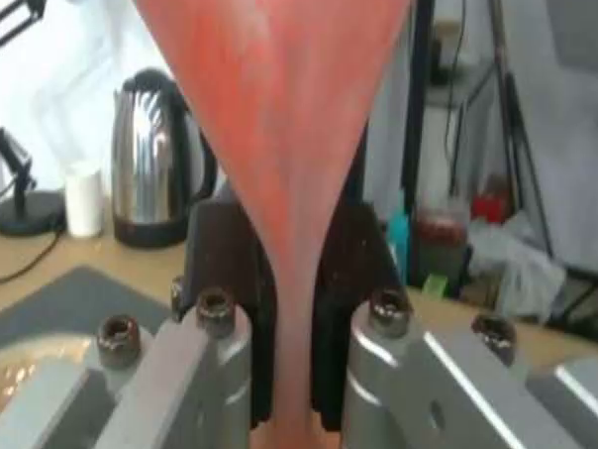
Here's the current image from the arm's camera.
Query: Could a parallel gripper set to 4 inches close around the cup?
Result: Yep.
Query: Give me the depth of the cup. Answer in inches. Just the number.
Result: 35
